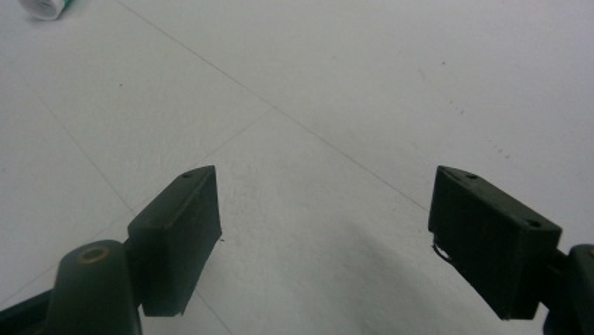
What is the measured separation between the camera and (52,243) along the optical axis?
0.440ft

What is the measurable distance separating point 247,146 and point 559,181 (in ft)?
0.52

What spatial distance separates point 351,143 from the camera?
0.16 m

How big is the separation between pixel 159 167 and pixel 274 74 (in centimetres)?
9.2

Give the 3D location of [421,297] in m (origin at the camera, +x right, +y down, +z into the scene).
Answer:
(0.049, 0.052, 0.120)

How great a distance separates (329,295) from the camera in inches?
4.76

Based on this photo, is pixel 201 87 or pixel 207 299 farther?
pixel 201 87

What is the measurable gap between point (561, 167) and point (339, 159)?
4.47 inches

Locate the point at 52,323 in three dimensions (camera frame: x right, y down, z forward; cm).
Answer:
(-3.8, 2.4, 4.7)

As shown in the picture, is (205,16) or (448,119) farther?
(205,16)

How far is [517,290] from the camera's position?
0.07 m

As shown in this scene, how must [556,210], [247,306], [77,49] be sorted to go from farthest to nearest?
[77,49]
[556,210]
[247,306]

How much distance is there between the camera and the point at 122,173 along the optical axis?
15.5 cm

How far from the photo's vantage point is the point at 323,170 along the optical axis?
0.15 m

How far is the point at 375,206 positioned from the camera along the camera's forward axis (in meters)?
0.14

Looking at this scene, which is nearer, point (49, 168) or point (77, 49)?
point (49, 168)

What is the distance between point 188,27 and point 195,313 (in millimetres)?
202

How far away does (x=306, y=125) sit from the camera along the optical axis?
0.564 ft

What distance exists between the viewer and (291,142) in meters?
0.17

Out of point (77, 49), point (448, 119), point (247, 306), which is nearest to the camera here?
point (247, 306)

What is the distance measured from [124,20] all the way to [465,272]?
0.913 ft

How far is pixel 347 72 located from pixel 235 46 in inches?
3.21

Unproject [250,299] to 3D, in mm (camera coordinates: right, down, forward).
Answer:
(-18, 52, 120)
